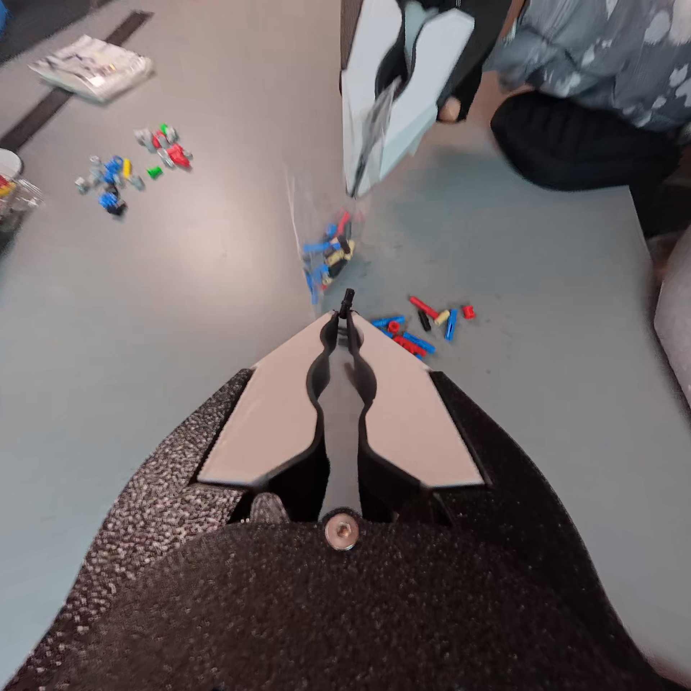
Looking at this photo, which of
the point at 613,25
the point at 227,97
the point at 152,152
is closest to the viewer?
the point at 613,25

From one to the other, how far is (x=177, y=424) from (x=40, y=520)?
8.1 centimetres

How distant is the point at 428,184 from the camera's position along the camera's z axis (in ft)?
0.894

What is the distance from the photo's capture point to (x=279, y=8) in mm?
409

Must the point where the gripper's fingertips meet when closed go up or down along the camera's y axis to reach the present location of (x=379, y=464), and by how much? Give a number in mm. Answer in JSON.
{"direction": "down", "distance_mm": 43}

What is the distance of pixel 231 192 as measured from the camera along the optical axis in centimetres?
26.4

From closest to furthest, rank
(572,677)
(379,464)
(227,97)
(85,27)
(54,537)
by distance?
(572,677)
(379,464)
(54,537)
(227,97)
(85,27)

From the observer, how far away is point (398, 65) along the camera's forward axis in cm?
18.7

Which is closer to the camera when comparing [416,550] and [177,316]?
[416,550]

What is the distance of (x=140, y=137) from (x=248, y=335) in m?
0.248

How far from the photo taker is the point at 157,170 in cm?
26.8

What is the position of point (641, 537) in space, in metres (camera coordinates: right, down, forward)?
(0.163, 0.105, 0.159)

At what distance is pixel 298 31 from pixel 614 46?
0.364 metres

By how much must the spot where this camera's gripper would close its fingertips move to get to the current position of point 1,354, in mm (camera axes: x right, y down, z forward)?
(-233, 20, 44)

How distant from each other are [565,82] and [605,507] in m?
0.330

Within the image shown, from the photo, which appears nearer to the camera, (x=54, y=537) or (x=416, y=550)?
(x=416, y=550)

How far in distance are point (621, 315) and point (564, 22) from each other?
0.218m

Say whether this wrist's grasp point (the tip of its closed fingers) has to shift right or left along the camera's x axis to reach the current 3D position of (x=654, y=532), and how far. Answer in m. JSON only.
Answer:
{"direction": "right", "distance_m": 0.171}

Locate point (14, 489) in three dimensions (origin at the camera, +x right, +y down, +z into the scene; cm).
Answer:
(-18.8, 8.2, 16.4)

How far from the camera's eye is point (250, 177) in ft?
0.894

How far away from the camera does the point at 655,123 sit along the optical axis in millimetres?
276

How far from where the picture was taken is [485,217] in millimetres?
257

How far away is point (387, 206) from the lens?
26.0 cm

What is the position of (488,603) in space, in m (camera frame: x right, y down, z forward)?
(0.022, 0.039, 0.044)

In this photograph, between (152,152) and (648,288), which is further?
(152,152)

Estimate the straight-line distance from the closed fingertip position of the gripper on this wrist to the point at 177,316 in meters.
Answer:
0.136

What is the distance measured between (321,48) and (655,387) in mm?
501
